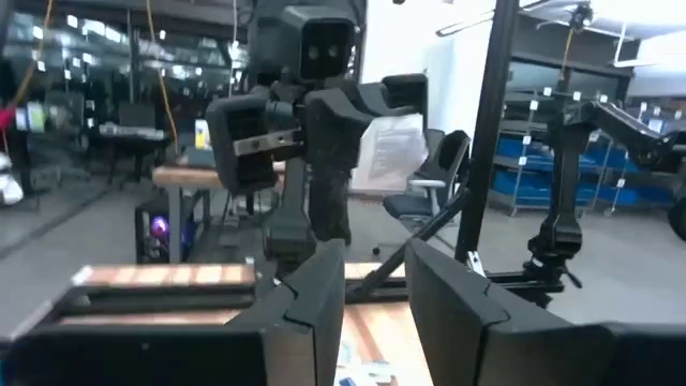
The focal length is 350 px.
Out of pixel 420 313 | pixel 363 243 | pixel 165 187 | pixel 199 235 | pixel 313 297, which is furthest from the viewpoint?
pixel 363 243

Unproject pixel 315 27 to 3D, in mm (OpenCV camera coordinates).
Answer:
(-21, -121, 247)

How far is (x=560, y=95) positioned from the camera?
15.607 ft

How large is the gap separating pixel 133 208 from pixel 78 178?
53.05 inches

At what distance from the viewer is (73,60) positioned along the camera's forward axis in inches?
154.23

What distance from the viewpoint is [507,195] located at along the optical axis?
454.6cm

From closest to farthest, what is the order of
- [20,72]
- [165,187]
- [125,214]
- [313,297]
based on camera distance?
[313,297]
[165,187]
[125,214]
[20,72]

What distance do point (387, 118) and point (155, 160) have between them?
15.690 feet

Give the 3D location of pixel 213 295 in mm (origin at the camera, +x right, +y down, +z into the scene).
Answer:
(-242, 182, 637)

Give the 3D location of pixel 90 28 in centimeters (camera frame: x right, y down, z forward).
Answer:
(-290.4, -191.3, 391.5)

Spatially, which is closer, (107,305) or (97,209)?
(107,305)

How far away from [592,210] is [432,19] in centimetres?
361.1

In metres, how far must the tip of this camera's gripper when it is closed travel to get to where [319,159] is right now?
0.143

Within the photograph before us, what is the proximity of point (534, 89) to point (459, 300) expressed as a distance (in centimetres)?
577.6

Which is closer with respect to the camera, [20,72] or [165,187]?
[165,187]

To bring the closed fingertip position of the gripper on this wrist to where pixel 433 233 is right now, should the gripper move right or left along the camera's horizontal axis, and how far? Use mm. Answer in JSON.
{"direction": "right", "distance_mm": 163}

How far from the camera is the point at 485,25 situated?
4072 mm

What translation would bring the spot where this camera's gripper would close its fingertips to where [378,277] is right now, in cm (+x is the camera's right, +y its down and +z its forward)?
(5.5, 13.8, 56.6)

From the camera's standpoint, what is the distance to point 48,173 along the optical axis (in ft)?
13.374

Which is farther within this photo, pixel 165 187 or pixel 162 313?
pixel 165 187

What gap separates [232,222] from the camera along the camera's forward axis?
286.1cm

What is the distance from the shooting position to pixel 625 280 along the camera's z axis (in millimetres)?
2930

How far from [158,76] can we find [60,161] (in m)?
1.601

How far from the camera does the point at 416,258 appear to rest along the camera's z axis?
0.301ft

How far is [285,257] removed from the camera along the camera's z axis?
2.033 feet

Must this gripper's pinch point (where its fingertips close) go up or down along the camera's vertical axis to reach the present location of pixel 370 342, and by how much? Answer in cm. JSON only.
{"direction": "down", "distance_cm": 21.9}

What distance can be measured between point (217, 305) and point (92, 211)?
3710 mm
